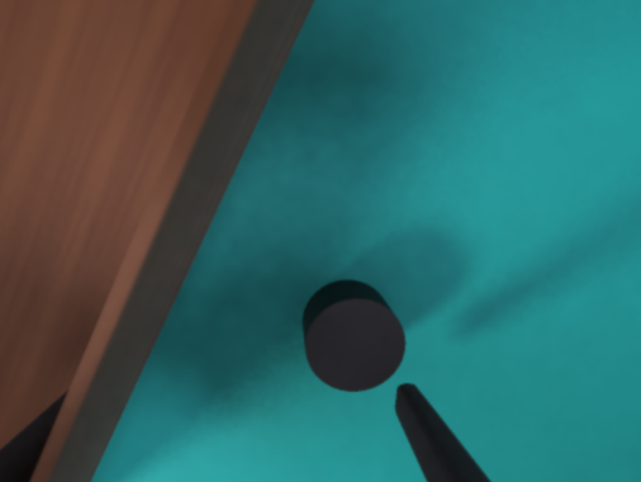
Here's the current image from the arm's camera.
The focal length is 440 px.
Depth-wise, the spot at (446, 201) or the spot at (188, 5): which comes first? -> the spot at (188, 5)
Would you say the cap seen at (351, 336) sits under 29 cm away from the camera? Yes or no? -> yes
please estimate depth for the spot at (337, 202) -> 15.7 cm
Can you tell if the spot at (51, 282) is more than 9 cm away from the camera? Yes or no? -> yes
quick q: the spot at (485, 46) under 10 cm from the cam? Yes or no? -> no
depth of the spot at (189, 97) -> 14.4 cm
